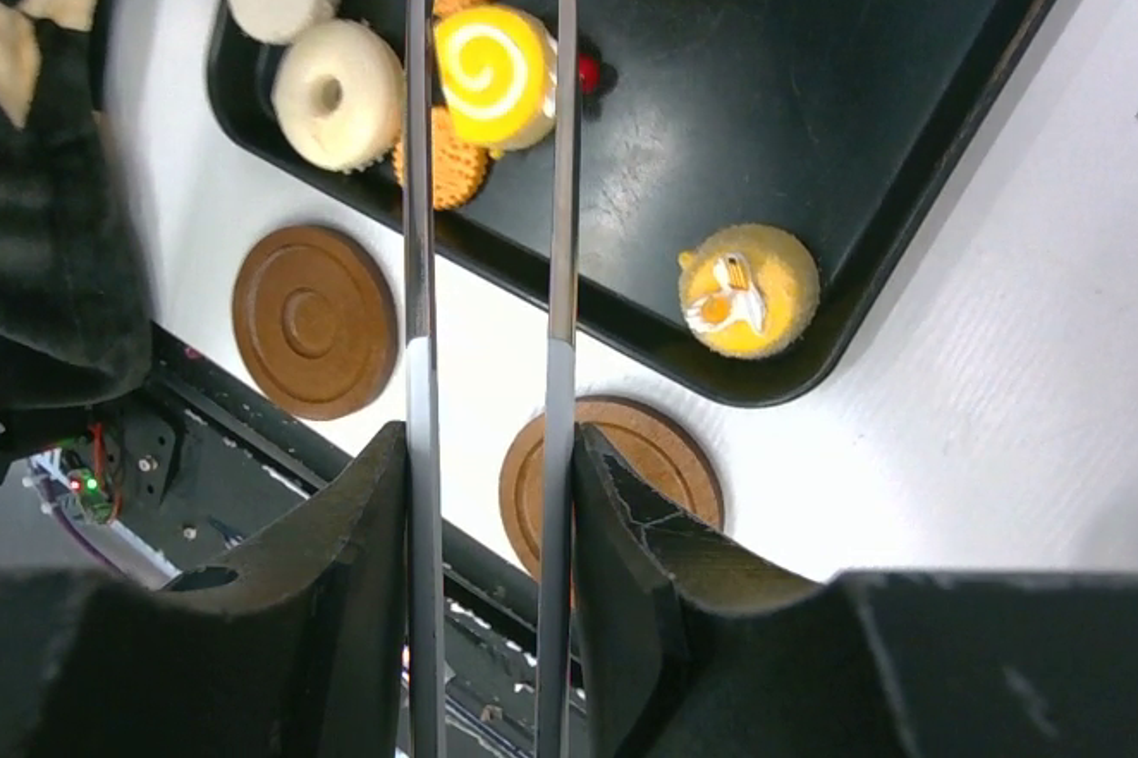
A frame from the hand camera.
Query: How wide does the hand have to open to take the yellow cupcake at (748,275)? (Unit: centimetres) Answer in JSON.
Result: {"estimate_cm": 5.3}
Query: From where this photo was taken, how far away is the yellow cupcake at (748,275)? (Unit: centimetres) Answer in JSON.
Result: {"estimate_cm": 28.2}
Query: Now find how far the yellow cupcake at (748,275) is from the black tray at (810,55). (Unit: centimetres) Answer in JSON.
Result: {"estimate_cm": 9.0}
Query: Camera distance of the black tray? (Unit: centimetres) Answer in JSON.
Result: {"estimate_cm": 28.7}
